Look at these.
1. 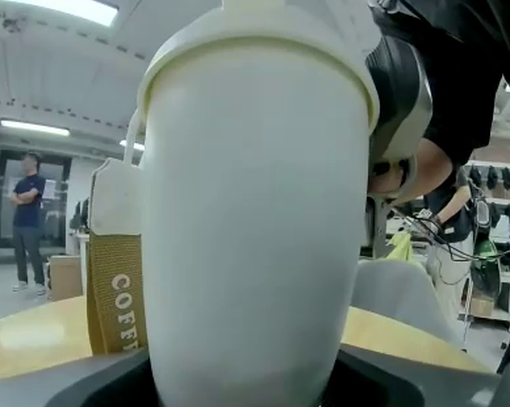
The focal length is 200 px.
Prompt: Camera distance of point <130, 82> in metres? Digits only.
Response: 2.43

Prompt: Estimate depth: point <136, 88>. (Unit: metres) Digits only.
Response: 2.58

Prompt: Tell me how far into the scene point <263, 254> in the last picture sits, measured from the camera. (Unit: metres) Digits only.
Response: 0.06

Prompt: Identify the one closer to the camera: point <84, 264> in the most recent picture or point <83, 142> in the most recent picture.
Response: point <84, 264> in the most recent picture

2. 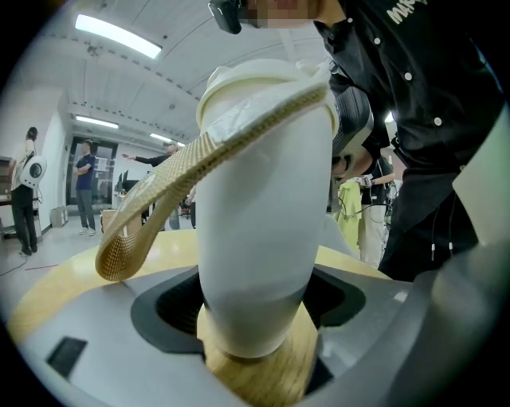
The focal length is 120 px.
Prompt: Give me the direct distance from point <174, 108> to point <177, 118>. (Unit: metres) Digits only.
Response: 0.43

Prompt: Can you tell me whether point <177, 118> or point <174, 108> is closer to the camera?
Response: point <174, 108>

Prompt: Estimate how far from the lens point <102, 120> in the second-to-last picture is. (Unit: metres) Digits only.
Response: 3.21

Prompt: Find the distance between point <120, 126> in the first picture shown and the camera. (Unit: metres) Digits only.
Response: 3.57

